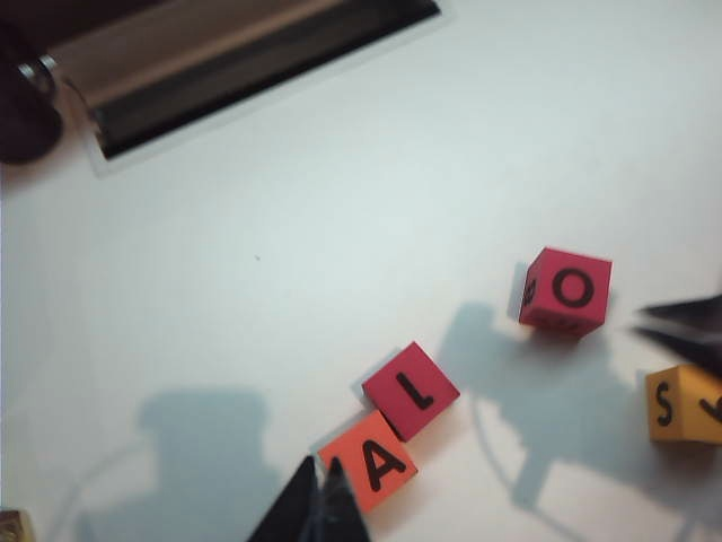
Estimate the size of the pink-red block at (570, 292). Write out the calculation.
Physical span ~ 6.1 cm
Opposite edges: (526, 283), (607, 301)
Apparent span = sqrt((607 - 526)**2 + (301 - 283)**2) = 83 px
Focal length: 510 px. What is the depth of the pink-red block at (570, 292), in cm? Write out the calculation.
Depth = focal length * physical span / apparent span = 510 * 6.1 / 83 = 37.5 cm
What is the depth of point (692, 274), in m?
0.435
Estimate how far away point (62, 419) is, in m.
0.421
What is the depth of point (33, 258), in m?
0.475
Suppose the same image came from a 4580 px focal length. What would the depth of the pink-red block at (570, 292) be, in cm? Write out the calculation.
Depth = focal length * physical span / apparent span = 4580 * 6.1 / 83 = 336.6 cm
